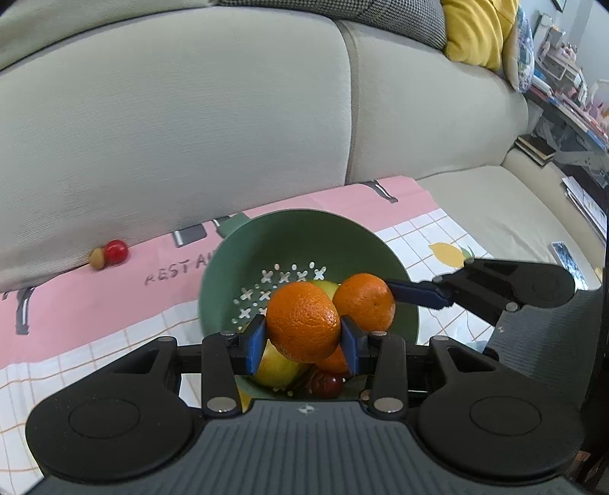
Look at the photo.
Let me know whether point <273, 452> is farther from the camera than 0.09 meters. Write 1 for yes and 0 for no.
0
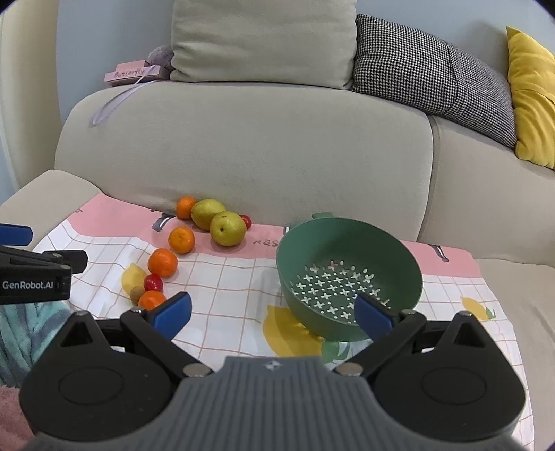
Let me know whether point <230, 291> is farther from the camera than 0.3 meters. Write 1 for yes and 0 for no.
1
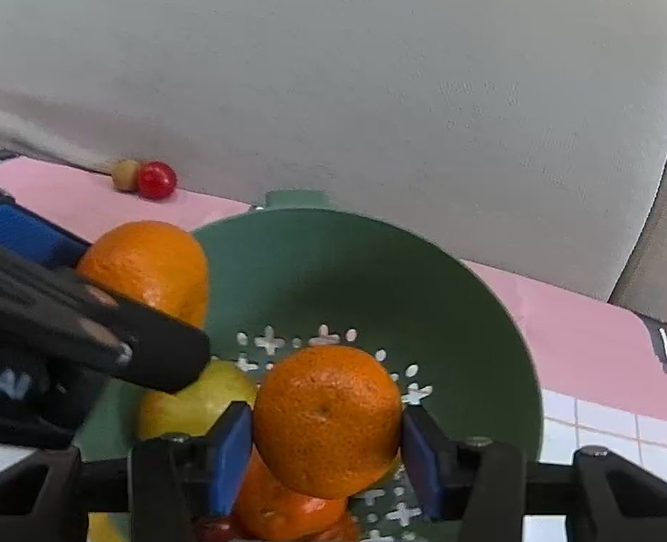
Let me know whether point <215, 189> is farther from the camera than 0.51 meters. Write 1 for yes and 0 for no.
0
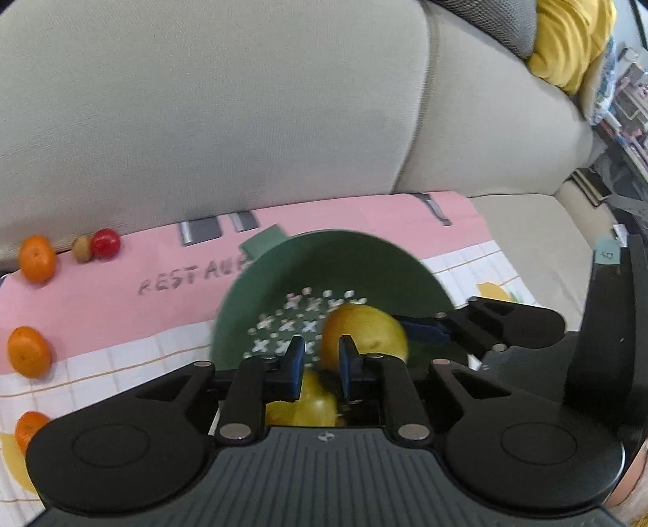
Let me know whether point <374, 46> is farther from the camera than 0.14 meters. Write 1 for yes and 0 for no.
1
